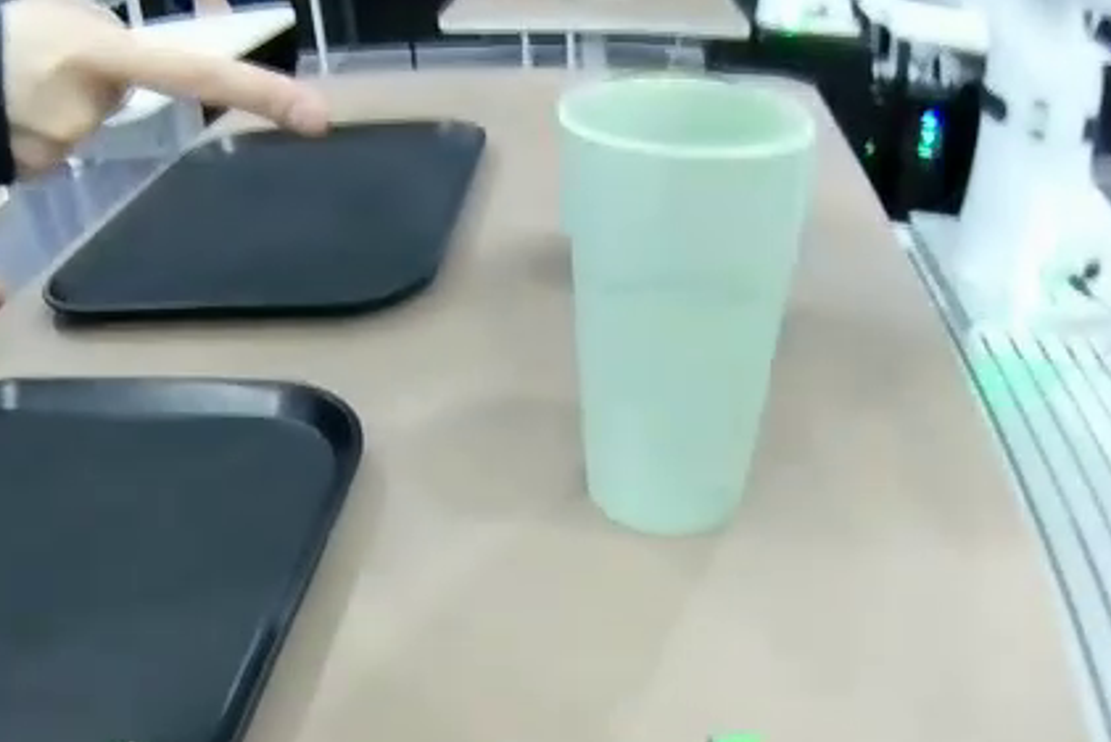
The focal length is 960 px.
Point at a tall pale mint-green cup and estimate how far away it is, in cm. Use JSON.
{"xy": [687, 170], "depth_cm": 27.2}
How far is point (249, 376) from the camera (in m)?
0.497
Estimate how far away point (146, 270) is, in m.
0.612
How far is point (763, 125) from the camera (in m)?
0.313
